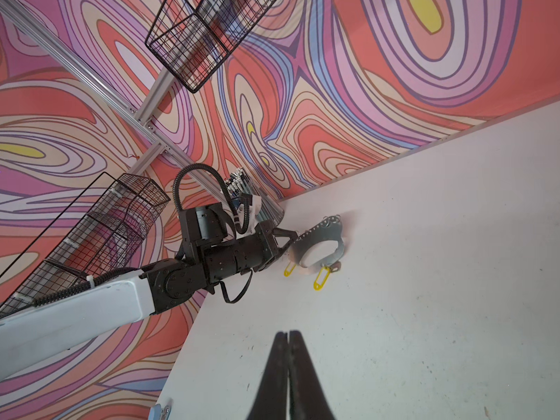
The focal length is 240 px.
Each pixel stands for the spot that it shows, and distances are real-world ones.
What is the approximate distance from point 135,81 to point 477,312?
888 millimetres

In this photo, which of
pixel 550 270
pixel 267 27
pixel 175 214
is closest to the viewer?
pixel 550 270

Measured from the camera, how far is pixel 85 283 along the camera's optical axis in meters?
0.323

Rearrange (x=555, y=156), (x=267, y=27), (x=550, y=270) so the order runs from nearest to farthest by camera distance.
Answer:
(x=550, y=270) < (x=555, y=156) < (x=267, y=27)

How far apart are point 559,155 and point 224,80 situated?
635mm

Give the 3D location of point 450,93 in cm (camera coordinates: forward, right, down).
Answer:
(43.6, 32.4, -20.6)

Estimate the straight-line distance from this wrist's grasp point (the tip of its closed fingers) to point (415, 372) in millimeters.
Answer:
286

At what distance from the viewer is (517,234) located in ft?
0.967

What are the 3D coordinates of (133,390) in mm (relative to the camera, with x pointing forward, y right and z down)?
(629, -385, 447)

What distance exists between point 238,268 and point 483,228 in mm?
378

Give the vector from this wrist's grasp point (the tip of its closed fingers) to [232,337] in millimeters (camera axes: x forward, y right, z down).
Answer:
(458, -112, 229)

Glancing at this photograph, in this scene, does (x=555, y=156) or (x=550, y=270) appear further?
(x=555, y=156)

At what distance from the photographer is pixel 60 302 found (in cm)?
28.1

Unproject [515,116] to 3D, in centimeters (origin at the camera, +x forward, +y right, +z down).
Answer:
(40.6, 41.7, -15.6)

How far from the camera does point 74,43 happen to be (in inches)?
25.58

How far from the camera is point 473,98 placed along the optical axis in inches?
16.90

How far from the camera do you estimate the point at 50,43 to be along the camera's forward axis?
64.7 centimetres

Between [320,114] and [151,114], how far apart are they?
1.664 feet

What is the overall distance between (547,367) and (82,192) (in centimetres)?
90.5

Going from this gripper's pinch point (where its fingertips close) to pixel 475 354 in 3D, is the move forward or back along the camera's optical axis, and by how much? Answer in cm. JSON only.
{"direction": "forward", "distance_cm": 16.3}

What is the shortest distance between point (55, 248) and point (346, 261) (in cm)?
66.3

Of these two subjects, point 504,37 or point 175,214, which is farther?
point 175,214

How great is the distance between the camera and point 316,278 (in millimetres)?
481

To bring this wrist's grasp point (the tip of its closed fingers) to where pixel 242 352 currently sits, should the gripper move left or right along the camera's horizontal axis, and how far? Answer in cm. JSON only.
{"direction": "left", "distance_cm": 8.0}

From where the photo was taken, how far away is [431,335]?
29.4 cm

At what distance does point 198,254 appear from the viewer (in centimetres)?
39.0

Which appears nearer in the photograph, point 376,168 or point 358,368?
point 358,368
